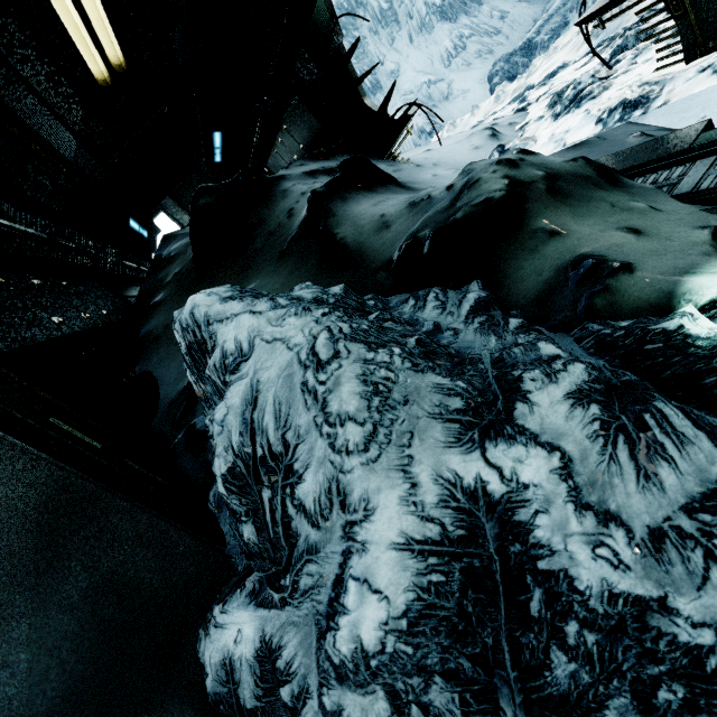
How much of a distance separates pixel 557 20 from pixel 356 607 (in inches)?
962

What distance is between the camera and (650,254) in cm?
160

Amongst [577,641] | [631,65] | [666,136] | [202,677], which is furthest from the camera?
[631,65]

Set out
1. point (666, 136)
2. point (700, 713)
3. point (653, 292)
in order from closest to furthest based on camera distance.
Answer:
point (700, 713) → point (653, 292) → point (666, 136)

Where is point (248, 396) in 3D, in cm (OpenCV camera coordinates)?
(-28, 10, 91)

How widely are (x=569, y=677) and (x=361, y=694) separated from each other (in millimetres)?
388

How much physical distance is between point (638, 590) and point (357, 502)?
0.46 m

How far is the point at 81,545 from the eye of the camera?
106 cm

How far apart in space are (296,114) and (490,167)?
4356 mm

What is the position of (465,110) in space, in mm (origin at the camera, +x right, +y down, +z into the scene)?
(5787, -13422, 19391)

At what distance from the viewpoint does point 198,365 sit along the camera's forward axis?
3.90 feet

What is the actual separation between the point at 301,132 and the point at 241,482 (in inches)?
245

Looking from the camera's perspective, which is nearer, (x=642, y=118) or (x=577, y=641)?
(x=577, y=641)

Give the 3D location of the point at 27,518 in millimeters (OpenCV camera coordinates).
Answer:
(-932, 449, 1009)

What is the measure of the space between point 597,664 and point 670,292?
132 cm

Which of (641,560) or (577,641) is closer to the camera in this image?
(641,560)

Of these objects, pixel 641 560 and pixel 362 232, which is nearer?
pixel 641 560

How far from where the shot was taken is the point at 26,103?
256 centimetres

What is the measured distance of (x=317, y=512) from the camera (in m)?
0.77

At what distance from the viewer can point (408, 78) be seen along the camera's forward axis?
22266mm

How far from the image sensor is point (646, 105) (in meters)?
2.69

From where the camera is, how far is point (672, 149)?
8.33 feet

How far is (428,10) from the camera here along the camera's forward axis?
69.4 feet
